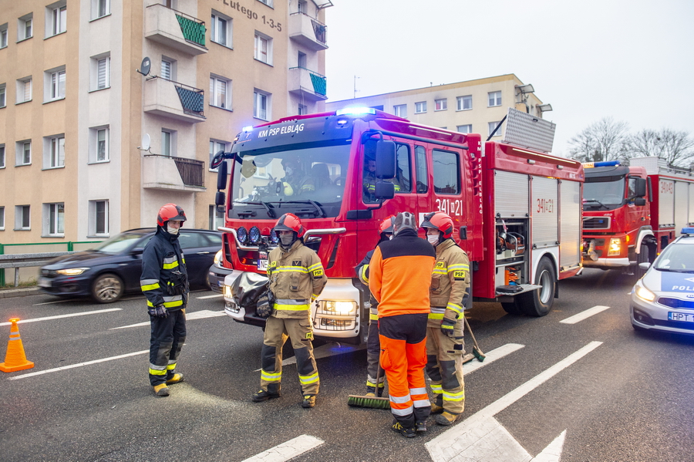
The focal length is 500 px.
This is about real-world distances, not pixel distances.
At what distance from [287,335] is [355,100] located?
2281 cm

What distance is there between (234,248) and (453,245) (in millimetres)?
2858

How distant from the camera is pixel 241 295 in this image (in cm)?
500

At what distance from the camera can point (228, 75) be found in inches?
854

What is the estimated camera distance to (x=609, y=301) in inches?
400

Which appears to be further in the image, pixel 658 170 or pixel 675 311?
pixel 658 170

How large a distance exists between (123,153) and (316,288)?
52.3 feet

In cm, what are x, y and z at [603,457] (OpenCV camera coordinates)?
(180, 159, 352)

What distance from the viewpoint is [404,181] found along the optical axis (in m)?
5.77

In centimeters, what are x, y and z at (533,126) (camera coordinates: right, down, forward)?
(325, -183, 876)

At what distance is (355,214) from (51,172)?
64.7 ft

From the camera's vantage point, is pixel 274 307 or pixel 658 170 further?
pixel 658 170

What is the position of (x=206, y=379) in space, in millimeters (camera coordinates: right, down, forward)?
(-1486, 1572, 5305)

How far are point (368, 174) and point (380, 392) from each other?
2.21 metres

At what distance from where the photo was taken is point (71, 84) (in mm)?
19844

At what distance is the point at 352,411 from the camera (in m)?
4.40

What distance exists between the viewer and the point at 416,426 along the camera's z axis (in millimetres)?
3957

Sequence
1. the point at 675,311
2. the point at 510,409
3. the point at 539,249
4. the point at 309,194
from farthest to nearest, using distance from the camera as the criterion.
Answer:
1. the point at 539,249
2. the point at 675,311
3. the point at 309,194
4. the point at 510,409

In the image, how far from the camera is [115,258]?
10.5 m

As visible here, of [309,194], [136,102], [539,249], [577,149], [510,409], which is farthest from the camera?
[577,149]

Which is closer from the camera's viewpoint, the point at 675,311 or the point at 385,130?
the point at 385,130

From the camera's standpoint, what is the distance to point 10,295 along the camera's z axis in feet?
36.6

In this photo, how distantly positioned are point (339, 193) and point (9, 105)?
23461mm
